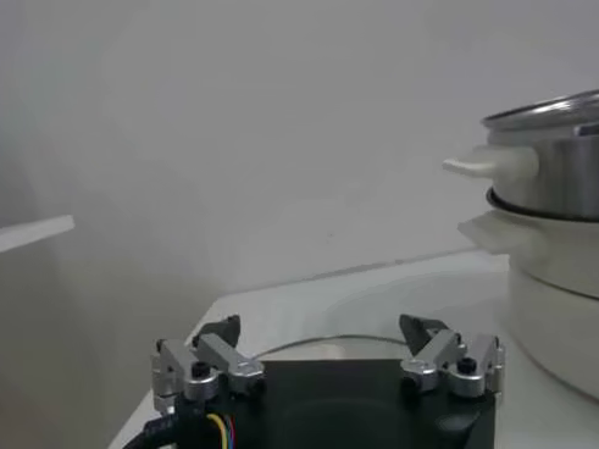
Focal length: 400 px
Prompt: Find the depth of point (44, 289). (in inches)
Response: 30.3

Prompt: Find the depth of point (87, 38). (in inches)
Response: 25.5

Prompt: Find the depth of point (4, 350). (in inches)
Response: 32.0

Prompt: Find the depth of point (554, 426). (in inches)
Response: 11.1

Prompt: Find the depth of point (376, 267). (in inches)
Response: 27.2

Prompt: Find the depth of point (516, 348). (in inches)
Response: 14.9

